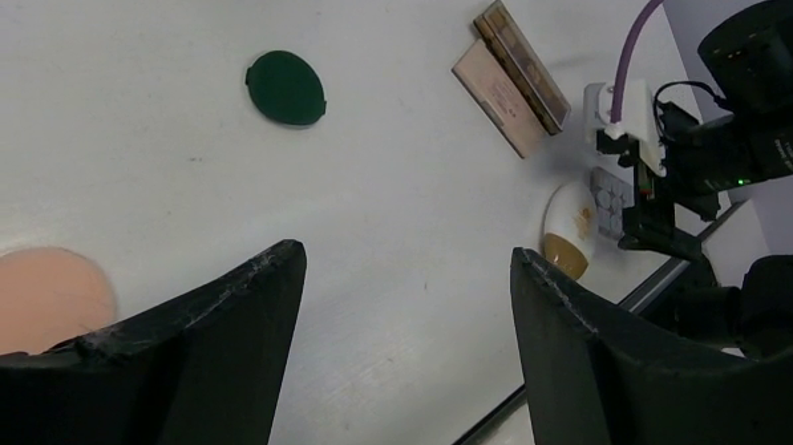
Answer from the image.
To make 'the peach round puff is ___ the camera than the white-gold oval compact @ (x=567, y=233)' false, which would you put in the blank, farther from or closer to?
Farther from

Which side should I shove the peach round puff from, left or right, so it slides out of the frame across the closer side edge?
Right

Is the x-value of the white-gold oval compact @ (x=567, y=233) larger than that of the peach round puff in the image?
Yes

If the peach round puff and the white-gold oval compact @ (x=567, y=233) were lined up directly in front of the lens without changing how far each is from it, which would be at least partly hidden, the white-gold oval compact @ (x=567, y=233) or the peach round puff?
The white-gold oval compact

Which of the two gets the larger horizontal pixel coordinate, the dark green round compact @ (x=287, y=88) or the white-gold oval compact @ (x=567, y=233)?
The white-gold oval compact

